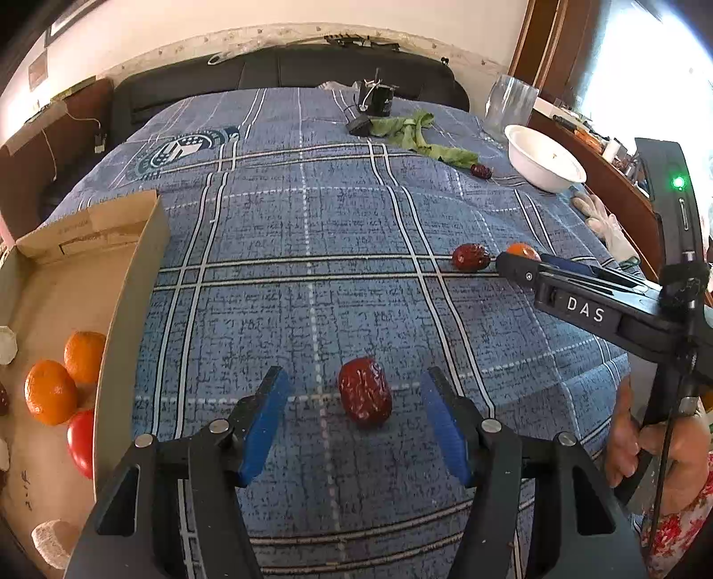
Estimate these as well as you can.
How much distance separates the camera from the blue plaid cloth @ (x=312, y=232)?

7 in.

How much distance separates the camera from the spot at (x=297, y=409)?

5 in.

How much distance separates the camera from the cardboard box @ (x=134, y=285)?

4 in.

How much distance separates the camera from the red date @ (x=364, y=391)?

4 in.

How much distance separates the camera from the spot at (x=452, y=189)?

10 in.

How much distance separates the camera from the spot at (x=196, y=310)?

5 in.

